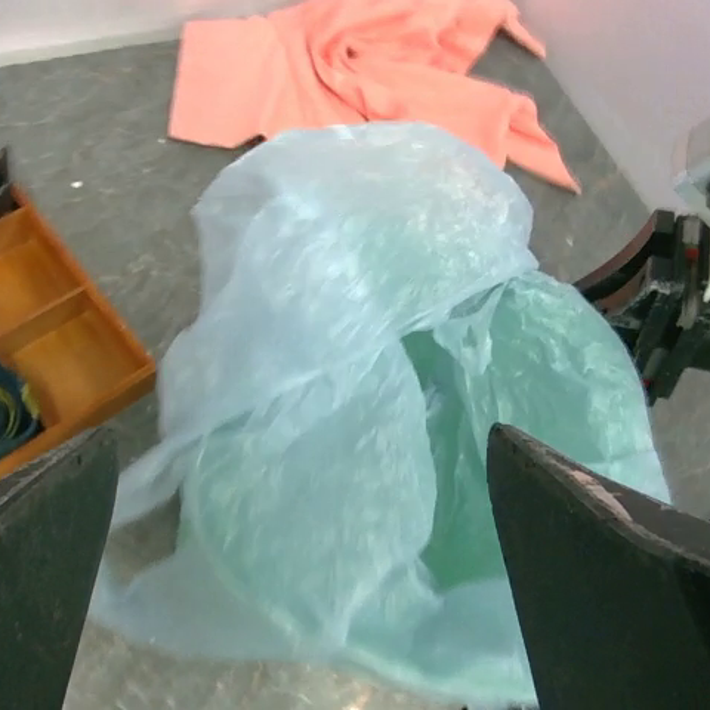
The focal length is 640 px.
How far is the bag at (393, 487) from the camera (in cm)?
29.3
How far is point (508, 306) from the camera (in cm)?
32.9
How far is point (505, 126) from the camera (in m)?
0.720
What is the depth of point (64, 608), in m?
0.115
